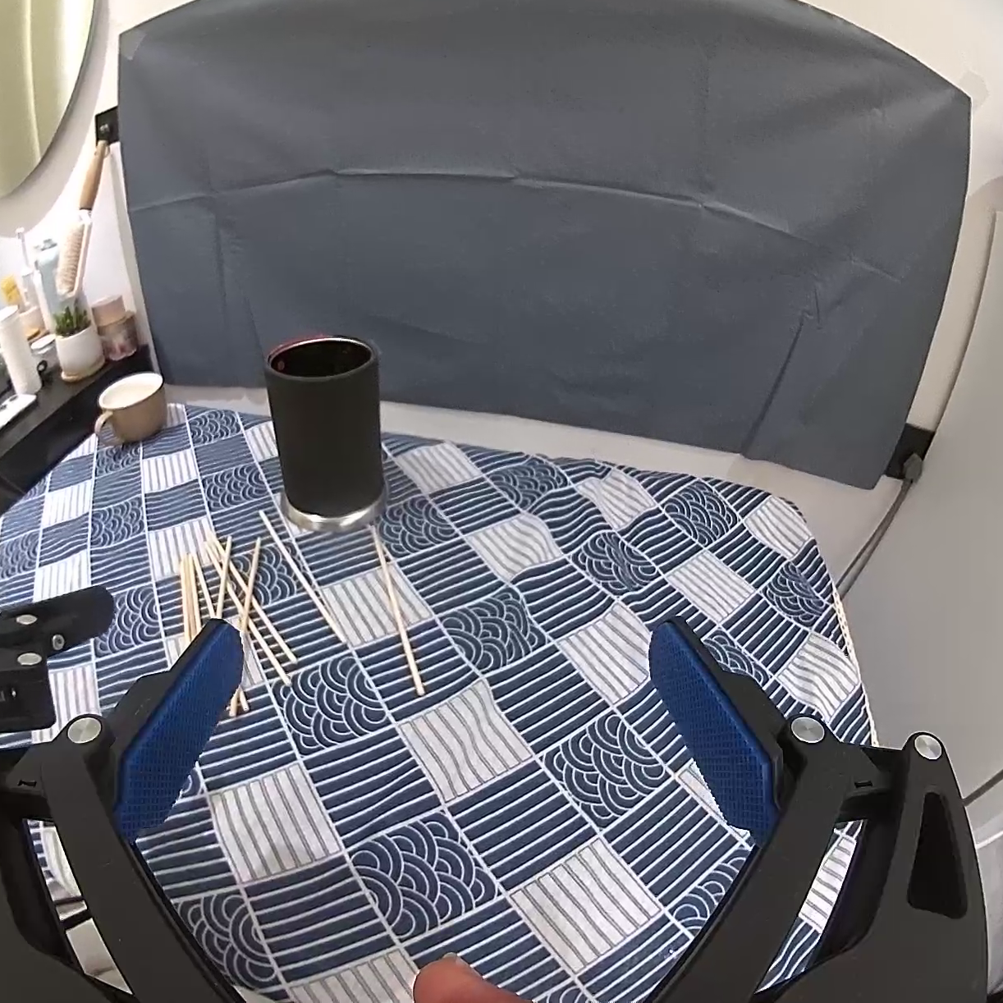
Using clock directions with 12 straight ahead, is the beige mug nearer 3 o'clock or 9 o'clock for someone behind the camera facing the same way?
9 o'clock
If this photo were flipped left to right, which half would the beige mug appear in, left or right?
right
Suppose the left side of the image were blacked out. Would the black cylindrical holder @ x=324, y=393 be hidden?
yes
